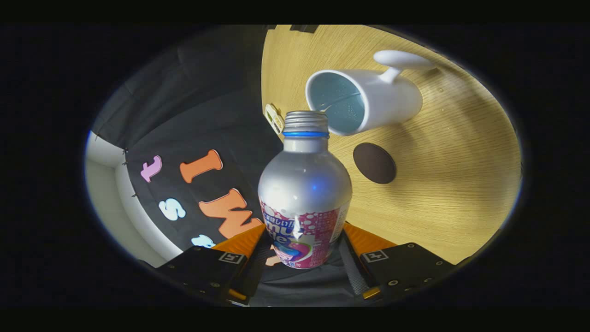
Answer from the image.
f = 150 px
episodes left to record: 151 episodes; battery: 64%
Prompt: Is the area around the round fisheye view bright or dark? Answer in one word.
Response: Dark

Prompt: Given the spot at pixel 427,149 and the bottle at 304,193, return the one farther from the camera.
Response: the spot at pixel 427,149

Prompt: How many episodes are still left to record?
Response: There are 151 episodes left to record.

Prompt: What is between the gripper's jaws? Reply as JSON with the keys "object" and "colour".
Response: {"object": "bottle", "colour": "silver"}

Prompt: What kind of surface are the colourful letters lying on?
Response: On black cloth

